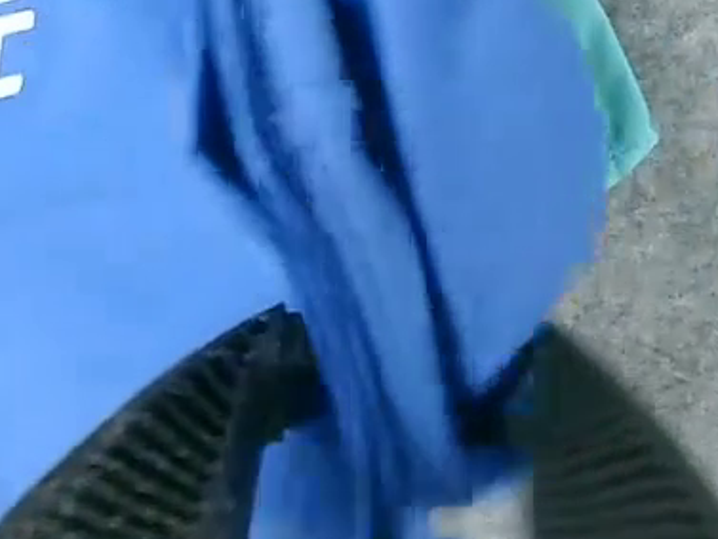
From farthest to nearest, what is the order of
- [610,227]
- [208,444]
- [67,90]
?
1. [610,227]
2. [67,90]
3. [208,444]

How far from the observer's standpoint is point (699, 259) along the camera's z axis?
23.1cm

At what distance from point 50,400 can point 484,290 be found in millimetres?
96

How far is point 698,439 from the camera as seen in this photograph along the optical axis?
247 mm

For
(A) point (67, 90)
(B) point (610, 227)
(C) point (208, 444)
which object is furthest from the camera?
(B) point (610, 227)

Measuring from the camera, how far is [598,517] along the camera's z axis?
0.302 ft

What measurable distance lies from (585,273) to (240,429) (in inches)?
5.70

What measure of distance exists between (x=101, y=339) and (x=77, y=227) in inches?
0.89

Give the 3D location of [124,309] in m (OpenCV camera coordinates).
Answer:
(-0.046, 0.008, 0.171)

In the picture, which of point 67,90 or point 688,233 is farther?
point 688,233

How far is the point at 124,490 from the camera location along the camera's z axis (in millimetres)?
96

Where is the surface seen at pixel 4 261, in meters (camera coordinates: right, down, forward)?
(-0.071, -0.002, 0.175)

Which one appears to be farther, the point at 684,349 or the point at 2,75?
the point at 684,349

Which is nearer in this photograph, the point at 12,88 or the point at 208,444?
the point at 208,444

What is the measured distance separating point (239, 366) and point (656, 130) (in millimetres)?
145

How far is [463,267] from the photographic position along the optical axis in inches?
4.82

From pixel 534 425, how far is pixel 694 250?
14.3 centimetres

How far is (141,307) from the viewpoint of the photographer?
0.170m

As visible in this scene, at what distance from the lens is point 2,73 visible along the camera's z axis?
0.173 metres

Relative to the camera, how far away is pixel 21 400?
0.174 metres

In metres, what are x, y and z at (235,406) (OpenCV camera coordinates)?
(-0.016, 0.017, 0.112)

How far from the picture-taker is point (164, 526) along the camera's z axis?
93 mm

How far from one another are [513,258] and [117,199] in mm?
84
